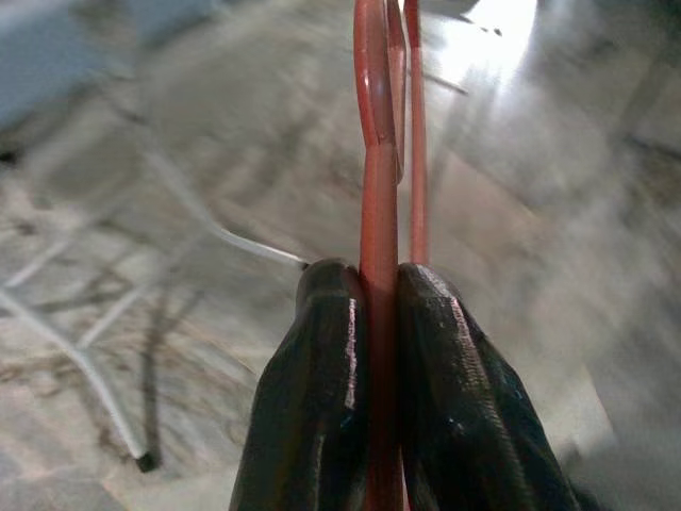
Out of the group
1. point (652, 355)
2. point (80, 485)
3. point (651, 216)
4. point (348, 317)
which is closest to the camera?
point (348, 317)

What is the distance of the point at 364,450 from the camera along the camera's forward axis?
0.202 feet

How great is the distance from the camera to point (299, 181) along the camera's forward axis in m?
1.08

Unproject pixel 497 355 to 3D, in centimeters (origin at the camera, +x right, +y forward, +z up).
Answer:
(2.4, 6.6, -1.5)

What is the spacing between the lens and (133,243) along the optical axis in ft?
3.22

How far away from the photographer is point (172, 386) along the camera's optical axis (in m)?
0.83

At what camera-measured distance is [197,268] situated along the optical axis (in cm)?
95.6

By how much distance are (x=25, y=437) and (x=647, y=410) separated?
1189 mm

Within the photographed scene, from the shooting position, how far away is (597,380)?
87.8 centimetres

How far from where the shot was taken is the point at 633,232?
1063 millimetres

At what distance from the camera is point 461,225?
1.06 m

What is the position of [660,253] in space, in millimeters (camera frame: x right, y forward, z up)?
(768, 1031, 2)

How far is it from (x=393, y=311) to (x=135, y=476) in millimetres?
850

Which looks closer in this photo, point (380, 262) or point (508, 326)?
point (380, 262)

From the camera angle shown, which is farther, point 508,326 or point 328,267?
point 508,326

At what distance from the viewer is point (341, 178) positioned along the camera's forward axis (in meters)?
1.09

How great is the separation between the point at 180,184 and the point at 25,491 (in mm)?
588

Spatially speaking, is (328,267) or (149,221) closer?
(328,267)

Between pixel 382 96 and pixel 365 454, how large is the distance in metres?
0.08

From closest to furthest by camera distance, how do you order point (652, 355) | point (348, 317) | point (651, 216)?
point (348, 317) < point (652, 355) < point (651, 216)

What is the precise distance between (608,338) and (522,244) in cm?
27.2

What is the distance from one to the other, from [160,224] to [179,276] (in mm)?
157

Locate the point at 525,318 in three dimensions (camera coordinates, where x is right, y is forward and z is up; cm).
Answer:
(39.6, 93.2, -14.0)
